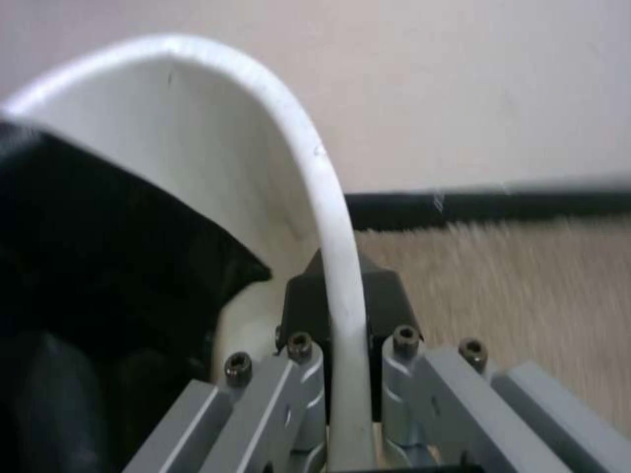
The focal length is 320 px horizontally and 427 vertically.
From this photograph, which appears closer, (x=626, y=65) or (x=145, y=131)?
(x=145, y=131)

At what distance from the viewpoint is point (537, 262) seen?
0.395m

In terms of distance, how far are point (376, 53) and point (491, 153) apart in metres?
0.175

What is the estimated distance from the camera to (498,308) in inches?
14.85

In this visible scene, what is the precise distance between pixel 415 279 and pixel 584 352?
189 millimetres

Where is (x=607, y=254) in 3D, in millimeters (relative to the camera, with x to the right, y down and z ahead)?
(363, 15, 388)

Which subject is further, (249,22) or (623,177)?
(623,177)

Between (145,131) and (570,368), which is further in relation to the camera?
(570,368)

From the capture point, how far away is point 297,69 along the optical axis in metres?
0.300

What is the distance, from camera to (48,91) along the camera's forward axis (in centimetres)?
16.1

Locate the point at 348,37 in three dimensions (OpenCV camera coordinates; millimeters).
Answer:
(29, -133, 277)

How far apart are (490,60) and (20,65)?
0.443 m

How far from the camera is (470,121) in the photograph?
33.6 centimetres

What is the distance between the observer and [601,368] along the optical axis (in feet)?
1.110

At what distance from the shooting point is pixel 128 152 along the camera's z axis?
7.06 inches

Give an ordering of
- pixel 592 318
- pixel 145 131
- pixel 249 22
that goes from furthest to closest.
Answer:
pixel 592 318
pixel 249 22
pixel 145 131

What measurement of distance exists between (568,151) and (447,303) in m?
0.191

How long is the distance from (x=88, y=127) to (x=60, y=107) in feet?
0.044

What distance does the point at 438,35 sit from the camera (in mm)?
274

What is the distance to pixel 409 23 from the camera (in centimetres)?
26.8

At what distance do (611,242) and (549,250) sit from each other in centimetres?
7.5

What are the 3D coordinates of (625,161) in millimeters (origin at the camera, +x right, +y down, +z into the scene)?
(367, -69, 370)

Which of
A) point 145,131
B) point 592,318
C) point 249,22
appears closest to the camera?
point 145,131
